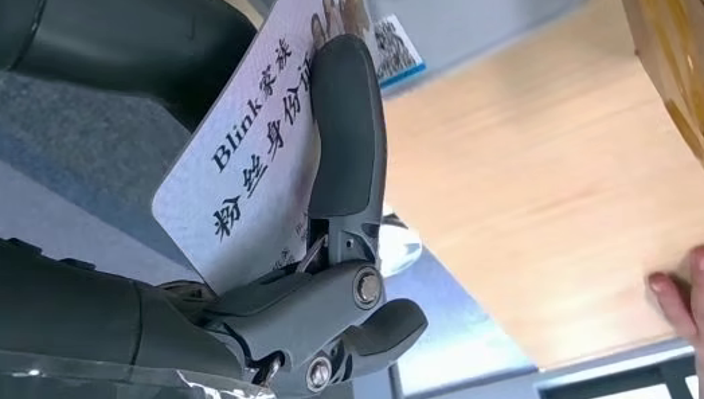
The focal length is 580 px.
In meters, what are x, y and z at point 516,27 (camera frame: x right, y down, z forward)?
(0.050, -0.052, 0.176)

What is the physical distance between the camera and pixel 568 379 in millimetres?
3132

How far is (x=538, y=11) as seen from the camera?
6.75 inches

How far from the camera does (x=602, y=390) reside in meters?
3.100

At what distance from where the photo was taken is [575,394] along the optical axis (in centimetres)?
313.1

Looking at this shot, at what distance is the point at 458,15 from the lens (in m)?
0.171

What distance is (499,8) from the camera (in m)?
0.170

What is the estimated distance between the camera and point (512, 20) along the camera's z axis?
0.174 m

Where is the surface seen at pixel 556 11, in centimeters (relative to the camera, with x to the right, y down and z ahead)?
(6.1, -5.6, 17.2)

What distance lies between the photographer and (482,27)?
0.574ft
